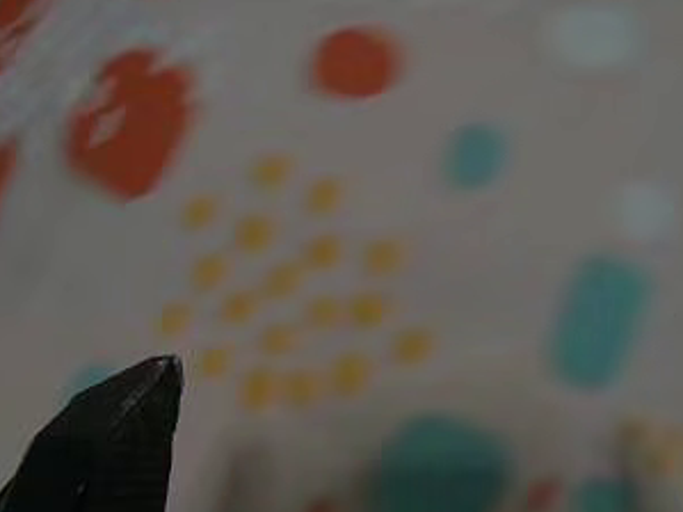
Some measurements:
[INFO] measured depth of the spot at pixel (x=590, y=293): 19.3 cm.
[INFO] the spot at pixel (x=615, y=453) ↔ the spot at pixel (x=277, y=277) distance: 8.0 cm.
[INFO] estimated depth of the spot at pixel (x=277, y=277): 20.4 cm.
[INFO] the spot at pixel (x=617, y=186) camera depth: 19.8 cm.
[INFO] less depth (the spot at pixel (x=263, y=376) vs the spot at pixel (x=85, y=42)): The spot at pixel (x=263, y=376).
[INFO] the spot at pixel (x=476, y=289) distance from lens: 19.6 cm.
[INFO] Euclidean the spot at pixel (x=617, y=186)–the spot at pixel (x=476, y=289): 3.8 cm.
